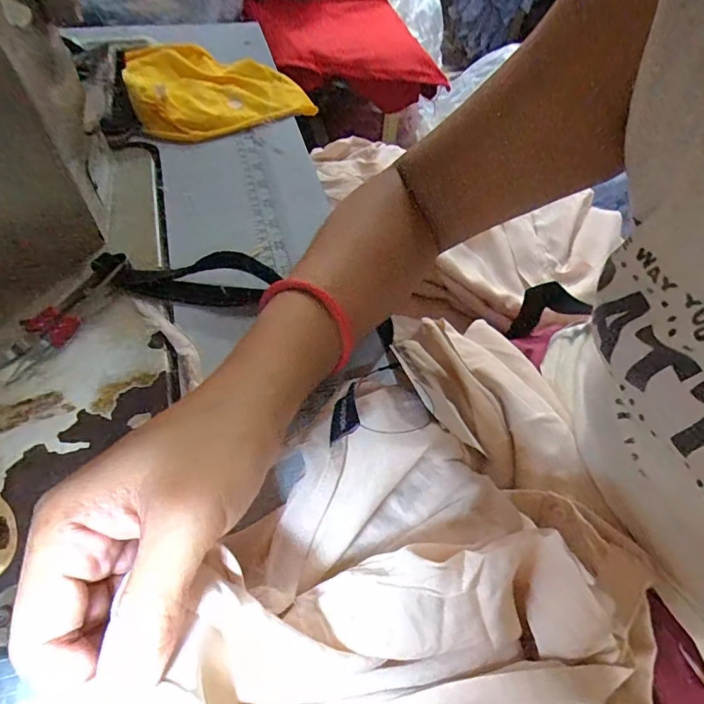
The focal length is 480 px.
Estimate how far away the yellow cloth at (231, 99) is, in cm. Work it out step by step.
Endpoints: (128, 98), (309, 98)
Physical span ≈ 17.3 cm
Span in pixels = 309 - 128 = 181 px
Distance = focal length × physical span / span in pixels = 480 × 17.3 / 181 = 45.9 cm
